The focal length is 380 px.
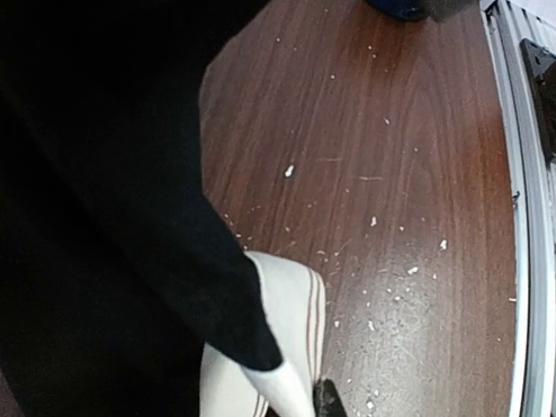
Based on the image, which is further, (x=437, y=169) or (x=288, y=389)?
(x=437, y=169)

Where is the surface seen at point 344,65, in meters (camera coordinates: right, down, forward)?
(0.056, -0.122, 0.303)

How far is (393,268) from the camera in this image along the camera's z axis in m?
0.23

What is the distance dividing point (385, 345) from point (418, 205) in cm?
10.1

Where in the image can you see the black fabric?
(69, 259)

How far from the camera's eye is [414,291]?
0.22m

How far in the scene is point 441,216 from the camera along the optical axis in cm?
25.1

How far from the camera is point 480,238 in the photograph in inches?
9.73

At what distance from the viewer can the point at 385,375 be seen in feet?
0.65

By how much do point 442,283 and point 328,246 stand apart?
8.1cm

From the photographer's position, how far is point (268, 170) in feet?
0.81

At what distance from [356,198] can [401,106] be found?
102mm

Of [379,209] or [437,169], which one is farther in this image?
[437,169]

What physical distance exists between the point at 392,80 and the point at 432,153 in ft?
0.25

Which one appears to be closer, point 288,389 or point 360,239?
point 288,389

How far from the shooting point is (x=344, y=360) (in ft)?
0.66

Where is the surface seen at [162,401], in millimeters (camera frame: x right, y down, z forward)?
(-53, 88, 152)

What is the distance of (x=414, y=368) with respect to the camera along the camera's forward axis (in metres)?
0.20
